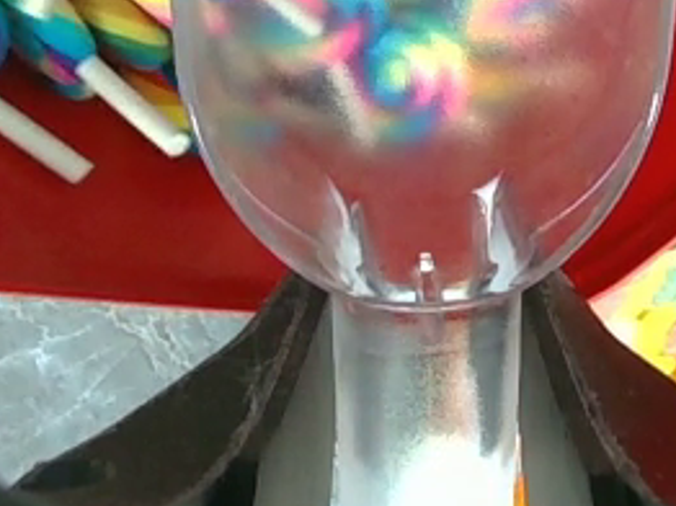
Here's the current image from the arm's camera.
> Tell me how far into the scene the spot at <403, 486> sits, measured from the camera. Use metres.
0.129 metres
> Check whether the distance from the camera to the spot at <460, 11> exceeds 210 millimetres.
no
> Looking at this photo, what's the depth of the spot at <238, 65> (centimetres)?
11.6 centimetres
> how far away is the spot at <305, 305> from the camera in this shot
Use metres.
0.119 metres
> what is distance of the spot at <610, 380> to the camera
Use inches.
3.7 inches
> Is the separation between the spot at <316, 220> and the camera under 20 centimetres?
yes
